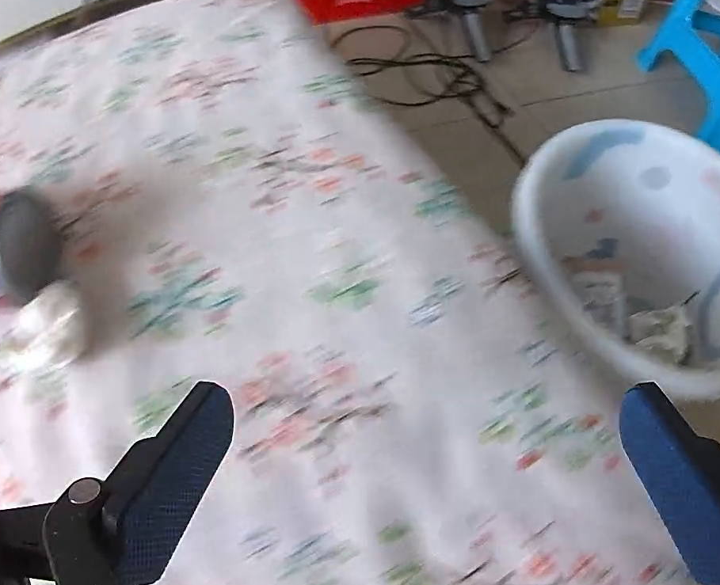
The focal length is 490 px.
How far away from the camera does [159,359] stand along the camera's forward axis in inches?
7.19

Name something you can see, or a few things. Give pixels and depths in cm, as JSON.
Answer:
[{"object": "desk", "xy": [326, 351], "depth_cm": 18.5}, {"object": "crumpled tissue", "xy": [49, 327], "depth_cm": 17.6}]

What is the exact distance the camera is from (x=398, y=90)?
2.388 ft

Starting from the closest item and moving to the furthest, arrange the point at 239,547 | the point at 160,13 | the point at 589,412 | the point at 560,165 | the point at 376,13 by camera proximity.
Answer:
1. the point at 239,547
2. the point at 589,412
3. the point at 560,165
4. the point at 160,13
5. the point at 376,13

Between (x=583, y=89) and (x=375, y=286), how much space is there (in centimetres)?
78.7

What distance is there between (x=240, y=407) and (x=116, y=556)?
0.364 feet

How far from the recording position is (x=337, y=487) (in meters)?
0.16

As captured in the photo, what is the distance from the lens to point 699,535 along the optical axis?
0.199ft

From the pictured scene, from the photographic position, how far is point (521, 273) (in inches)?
7.99

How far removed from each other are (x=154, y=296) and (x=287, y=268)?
2.37 inches

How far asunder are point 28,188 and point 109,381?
135 mm

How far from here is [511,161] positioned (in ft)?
2.17

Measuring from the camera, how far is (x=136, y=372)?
17.9 centimetres

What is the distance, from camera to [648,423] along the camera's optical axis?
0.09 meters

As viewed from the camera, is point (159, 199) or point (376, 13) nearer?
point (159, 199)

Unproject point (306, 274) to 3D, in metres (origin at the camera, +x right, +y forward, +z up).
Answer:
(-0.022, 0.202, 0.007)

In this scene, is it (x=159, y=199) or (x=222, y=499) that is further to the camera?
(x=159, y=199)

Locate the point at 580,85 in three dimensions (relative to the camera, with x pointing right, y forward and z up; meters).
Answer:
(0.402, 0.772, 0.382)
